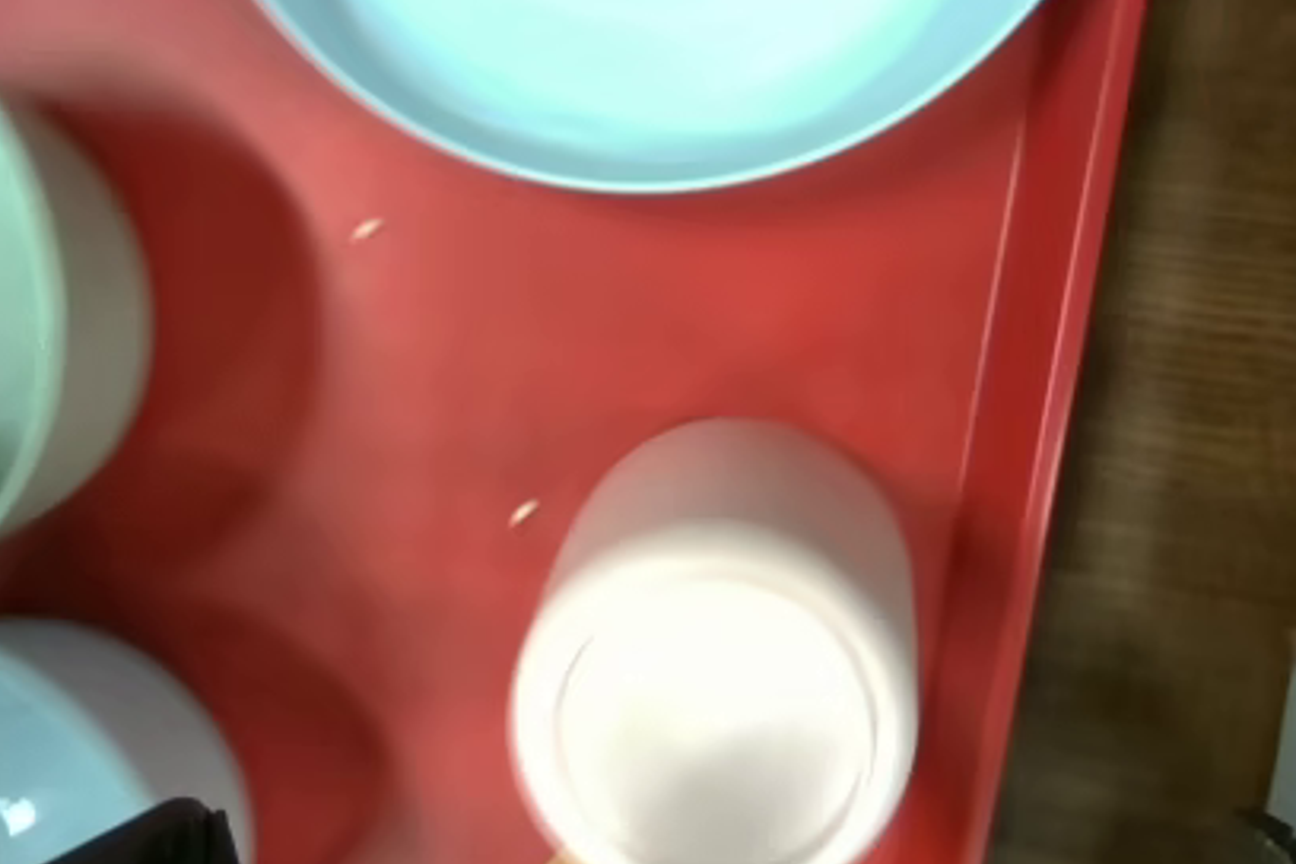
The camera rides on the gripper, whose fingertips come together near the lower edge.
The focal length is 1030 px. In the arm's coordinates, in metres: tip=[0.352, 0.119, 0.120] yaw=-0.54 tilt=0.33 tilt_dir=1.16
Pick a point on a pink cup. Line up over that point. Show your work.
Pink cup: at (719, 687)
Where the gripper would land: (726, 697)
Error right in the picture ≈ -0.001 m
Error up in the picture ≈ 0.002 m
Picture right, in the arm's axes = (cos(yaw), sin(yaw)) = (cos(-0.54), sin(-0.54)) = (0.858, -0.514)
Picture up, in the arm's axes = (-sin(yaw), cos(yaw)) = (0.514, 0.858)
Move = error right × picture right + error up × picture up = -0.001 × (0.858, -0.514) + 0.002 × (0.514, 0.858) = (0.000, 0.002) m
Goal = tip + move = (0.352, 0.119) + (0.000, 0.002) = (0.352, 0.121) m
Distance to move = √(0.000² + 0.002²) = 0.002 m
Already lined up (within 0.02 m)? 0.002 < 0.02, so yes
